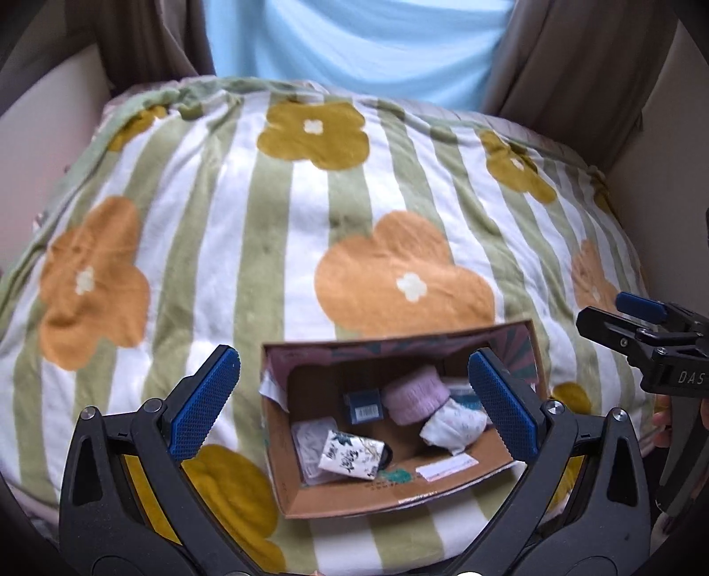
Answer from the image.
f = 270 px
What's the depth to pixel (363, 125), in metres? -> 0.593 metres
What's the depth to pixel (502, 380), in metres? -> 0.084 metres
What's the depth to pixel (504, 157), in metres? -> 0.657 metres
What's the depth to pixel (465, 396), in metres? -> 0.314 metres
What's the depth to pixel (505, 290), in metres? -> 0.436 metres
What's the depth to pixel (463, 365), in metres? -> 0.362 metres
